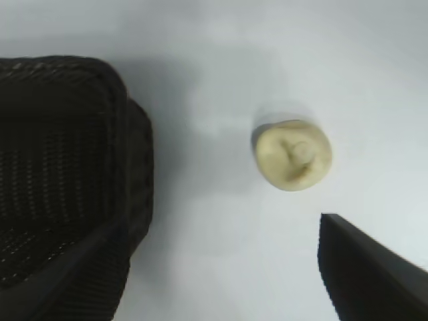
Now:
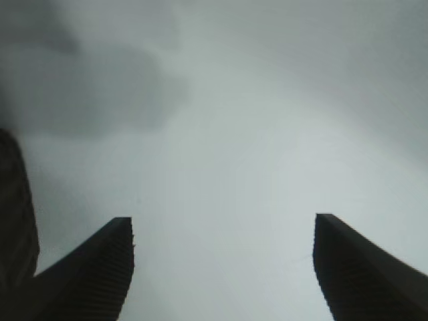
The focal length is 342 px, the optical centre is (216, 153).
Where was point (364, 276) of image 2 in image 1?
on the gripper
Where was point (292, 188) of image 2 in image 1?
[362, 182]
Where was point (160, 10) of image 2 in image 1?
[225, 21]
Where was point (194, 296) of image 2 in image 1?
[257, 300]
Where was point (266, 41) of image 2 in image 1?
[323, 35]
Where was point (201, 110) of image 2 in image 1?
[261, 104]
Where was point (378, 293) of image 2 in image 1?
on the gripper
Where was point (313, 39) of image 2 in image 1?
[373, 27]
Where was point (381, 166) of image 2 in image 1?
out of view
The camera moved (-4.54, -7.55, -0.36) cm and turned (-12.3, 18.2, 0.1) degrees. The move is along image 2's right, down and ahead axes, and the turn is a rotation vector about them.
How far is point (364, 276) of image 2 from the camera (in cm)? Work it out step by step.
Match in image 1: it moves with the camera, so can't triangulate
Depth ≈ 8.6 cm
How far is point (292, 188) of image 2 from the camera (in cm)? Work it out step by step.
Match in image 1: (362, 182)
Lens distortion: small
Without the rotation = (362, 182) rotated by (12.3, -18.2, -0.1) degrees = (245, 108)
Disparity in y = 108 - 188 = -80 px
Pixels from centre = 108 - 153 = -45 px
Depth = (focal length × move down - pixels from centre × move ahead) / disparity = (342 × (-7.55) - (-45) × (-0.36)) / (-80) = (-2582.1 - 16.2) / (-80) = -2598.3 / (-80) = 32.5 cm
